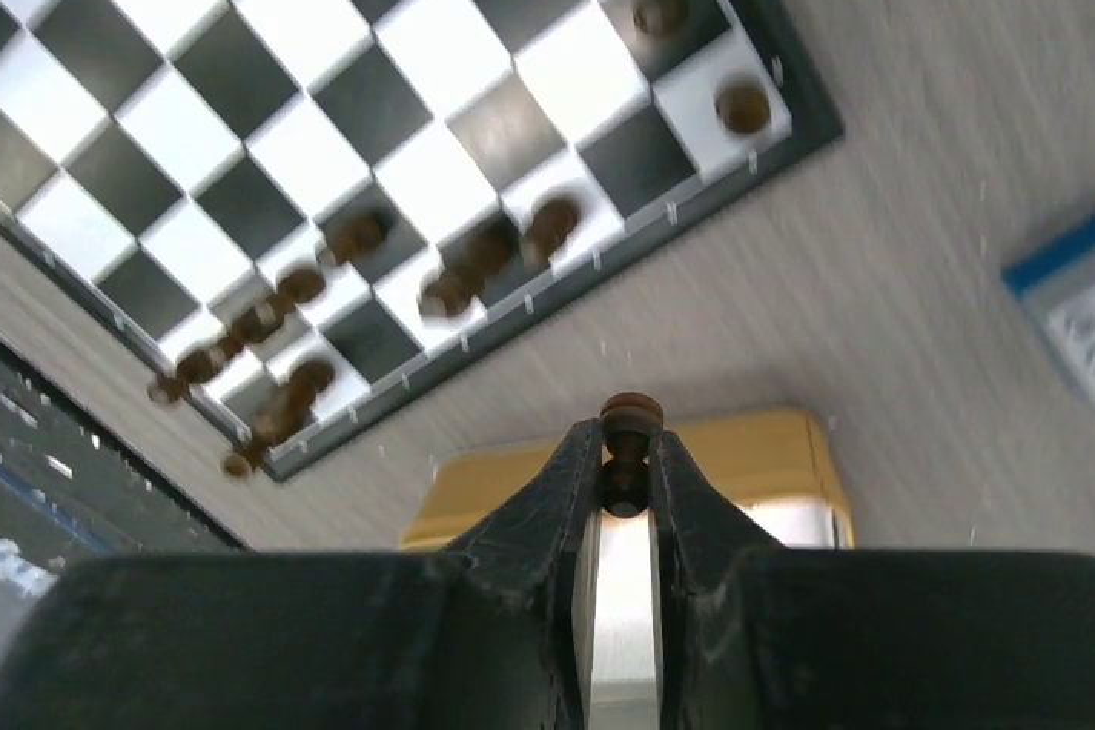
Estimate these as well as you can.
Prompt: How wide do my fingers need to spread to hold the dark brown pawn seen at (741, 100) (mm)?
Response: 17 millimetres.

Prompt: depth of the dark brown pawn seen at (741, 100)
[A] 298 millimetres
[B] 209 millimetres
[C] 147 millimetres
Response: [B]

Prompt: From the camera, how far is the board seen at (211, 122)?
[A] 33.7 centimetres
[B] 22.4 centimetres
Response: [B]

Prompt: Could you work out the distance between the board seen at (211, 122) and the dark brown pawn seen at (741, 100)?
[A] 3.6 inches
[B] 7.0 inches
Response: [B]

